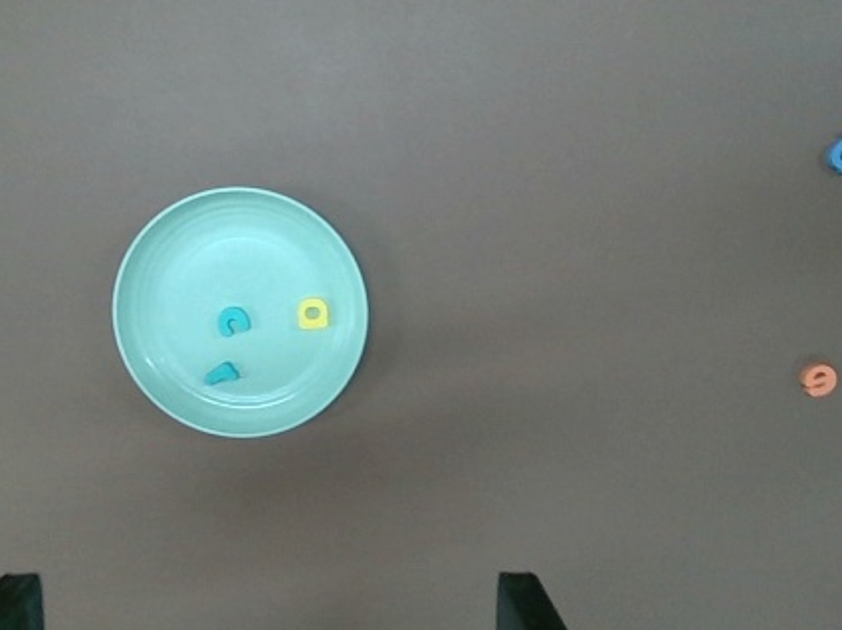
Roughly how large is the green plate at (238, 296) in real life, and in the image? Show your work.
Actual span ≈ 19.7 cm
Edge pixels: (113, 313), (367, 313)
Apparent span = 367 − 113 = 254 px
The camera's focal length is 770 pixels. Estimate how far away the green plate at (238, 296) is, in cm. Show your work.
Distance = focal length × actual span ÷ apparent span = 770 × 19.7 ÷ 254 = 59.7 cm
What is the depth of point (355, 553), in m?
0.654
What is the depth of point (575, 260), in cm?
61.3
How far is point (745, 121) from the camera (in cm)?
59.5
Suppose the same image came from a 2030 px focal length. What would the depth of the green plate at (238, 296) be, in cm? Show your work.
Distance = focal length × actual span ÷ apparent span = 2030 × 19.7 ÷ 254 = 157.4 cm
